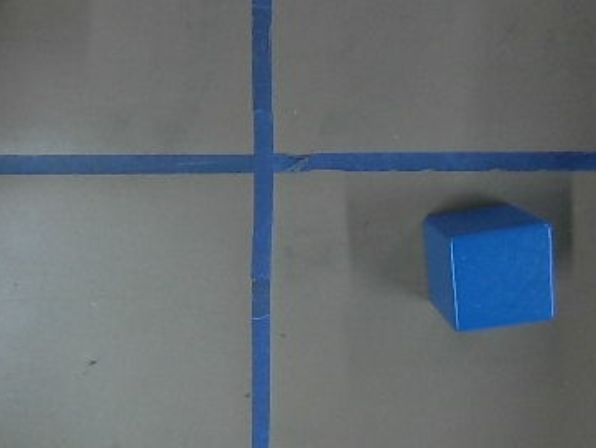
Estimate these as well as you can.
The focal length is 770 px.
For this image, determine the depth of the point at (489, 198). Use inches. Answer: About 16.4 in.
Say the depth of the point at (369, 198). Use inches. Answer: About 16.2 in.
Please report the distance between the lens and the point at (498, 269). Use inches. Answer: About 14.6 in.
